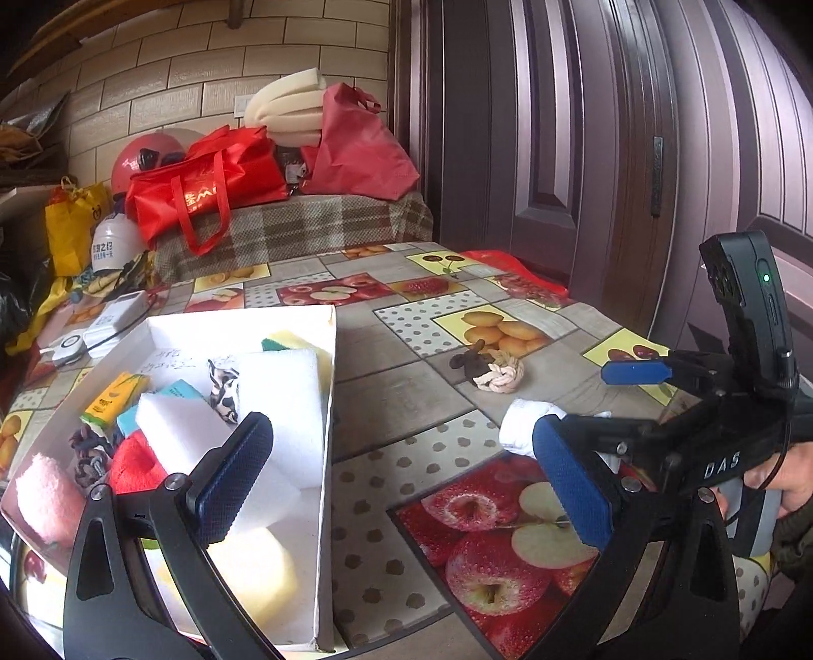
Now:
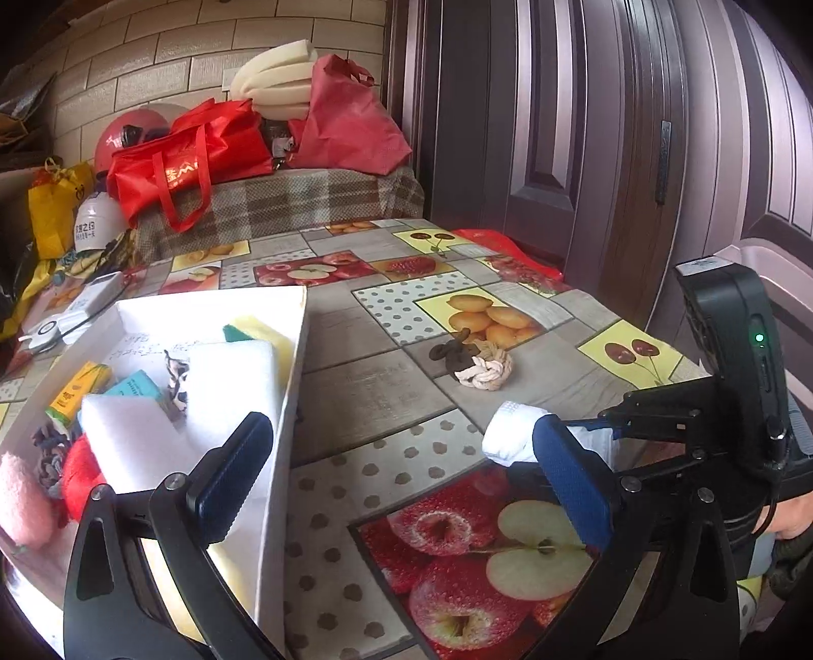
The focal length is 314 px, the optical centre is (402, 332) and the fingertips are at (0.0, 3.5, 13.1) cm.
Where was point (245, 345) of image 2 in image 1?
[290, 354]
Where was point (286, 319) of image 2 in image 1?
[319, 333]
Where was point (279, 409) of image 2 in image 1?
[324, 410]
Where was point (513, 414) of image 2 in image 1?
[524, 408]
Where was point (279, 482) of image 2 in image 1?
[327, 475]
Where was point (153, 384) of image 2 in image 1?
[196, 391]
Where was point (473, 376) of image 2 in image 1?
[490, 381]
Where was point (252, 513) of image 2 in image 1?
[303, 501]
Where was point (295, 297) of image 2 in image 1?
[324, 315]
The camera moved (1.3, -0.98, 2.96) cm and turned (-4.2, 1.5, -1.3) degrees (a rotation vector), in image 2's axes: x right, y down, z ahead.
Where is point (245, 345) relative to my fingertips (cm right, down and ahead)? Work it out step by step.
Same point in image 1: (290, 354)
Lens distortion: too large to triangulate
Estimated depth ≈ 16.4 cm
Right of the camera ≈ -9.0 cm
Down from the camera ≈ 0.8 cm
Offset = (right, down, depth) − fingertips = (-9.0, 0.8, 16.4) − (0.0, 3.5, 13.1) = (-9.0, -2.7, 3.3) cm
Between the fingers? no
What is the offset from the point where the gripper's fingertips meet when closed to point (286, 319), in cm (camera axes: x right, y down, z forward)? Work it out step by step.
Same point in image 1: (319, 333)
Lens distortion: too large to triangulate
Estimated depth ≈ 28.1 cm
Right of the camera ≈ -10.9 cm
Down from the camera ≈ -1.2 cm
Offset = (right, down, depth) − fingertips = (-10.9, -1.2, 28.1) − (0.0, 3.5, 13.1) = (-10.9, -4.7, 15.0) cm
Between the fingers? no
